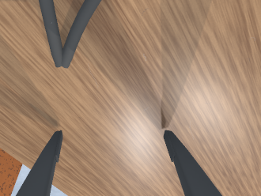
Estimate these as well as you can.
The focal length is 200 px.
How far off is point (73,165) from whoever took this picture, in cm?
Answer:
17.8 cm
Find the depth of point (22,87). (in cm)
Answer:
12.3 cm
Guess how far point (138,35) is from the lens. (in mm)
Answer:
112 mm
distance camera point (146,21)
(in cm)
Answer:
10.7 cm
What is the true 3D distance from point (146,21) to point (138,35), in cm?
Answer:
0.9 cm
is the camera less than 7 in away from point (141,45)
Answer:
yes
